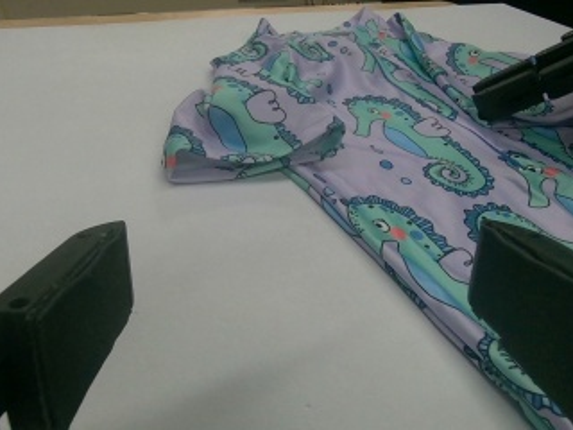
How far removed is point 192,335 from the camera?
5.57 inches

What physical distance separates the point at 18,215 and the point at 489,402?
0.686 feet

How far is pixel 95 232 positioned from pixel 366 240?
0.436ft

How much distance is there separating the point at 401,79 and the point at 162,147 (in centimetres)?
21.6

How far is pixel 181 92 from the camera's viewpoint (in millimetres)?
282

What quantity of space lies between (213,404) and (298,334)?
40 mm

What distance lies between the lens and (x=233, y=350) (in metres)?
0.14

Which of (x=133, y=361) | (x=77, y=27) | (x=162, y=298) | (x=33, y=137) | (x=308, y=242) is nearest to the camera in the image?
(x=133, y=361)

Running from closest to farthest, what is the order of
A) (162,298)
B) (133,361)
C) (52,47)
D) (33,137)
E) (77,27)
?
1. (133,361)
2. (162,298)
3. (33,137)
4. (52,47)
5. (77,27)

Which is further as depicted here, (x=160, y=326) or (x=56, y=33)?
(x=56, y=33)

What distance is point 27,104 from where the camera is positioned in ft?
0.80

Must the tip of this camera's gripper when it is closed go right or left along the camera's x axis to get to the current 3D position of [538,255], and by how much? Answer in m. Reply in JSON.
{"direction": "right", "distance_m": 0.047}

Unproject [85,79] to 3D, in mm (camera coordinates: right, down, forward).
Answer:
(-150, -101, 279)

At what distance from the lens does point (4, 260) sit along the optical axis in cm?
15.3

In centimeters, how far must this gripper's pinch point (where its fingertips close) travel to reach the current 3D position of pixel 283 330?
5.1

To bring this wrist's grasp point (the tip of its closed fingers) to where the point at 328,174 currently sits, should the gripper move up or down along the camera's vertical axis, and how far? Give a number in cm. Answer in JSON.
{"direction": "up", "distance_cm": 3.0}

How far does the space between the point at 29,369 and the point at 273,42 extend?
0.34m

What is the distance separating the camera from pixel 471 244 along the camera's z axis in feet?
0.65

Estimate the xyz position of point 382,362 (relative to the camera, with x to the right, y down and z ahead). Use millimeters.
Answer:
(35, 54, 145)

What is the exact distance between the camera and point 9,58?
28.9cm

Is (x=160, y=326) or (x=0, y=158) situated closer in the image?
(x=160, y=326)

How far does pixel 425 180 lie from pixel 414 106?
0.09 m

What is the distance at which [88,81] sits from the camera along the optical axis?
276mm

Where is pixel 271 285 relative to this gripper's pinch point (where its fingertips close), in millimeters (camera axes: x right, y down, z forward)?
(-8, 22, 50)

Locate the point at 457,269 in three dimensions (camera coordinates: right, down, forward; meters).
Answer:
(0.078, 0.025, 0.184)

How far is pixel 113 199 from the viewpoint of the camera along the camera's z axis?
0.621ft

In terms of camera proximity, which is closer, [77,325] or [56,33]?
[77,325]
